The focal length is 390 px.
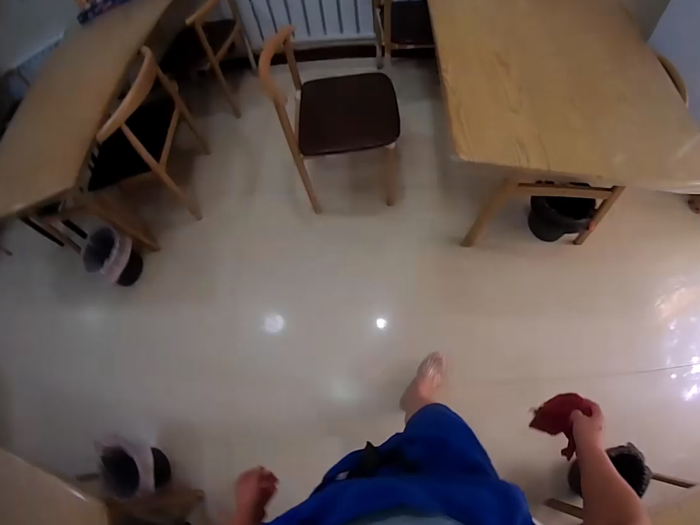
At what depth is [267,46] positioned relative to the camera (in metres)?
0.985

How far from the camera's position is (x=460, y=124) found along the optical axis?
77.7cm

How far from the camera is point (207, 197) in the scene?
157.4 cm

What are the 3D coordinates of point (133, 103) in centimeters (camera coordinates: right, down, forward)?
(-68.5, -49.6, 98.3)

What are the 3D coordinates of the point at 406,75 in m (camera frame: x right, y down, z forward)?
(0.241, -0.893, 1.659)

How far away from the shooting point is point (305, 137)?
120.0cm

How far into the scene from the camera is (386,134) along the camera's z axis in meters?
1.146

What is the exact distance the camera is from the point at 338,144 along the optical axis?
3.839ft

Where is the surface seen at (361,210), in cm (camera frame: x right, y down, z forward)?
(4.3, -20.0, 145.8)

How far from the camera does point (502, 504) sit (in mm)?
250

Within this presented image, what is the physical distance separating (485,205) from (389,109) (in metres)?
0.504

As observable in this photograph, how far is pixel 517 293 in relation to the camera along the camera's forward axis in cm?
145.1

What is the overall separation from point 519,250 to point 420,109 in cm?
76.2

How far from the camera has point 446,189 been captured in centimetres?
146.1
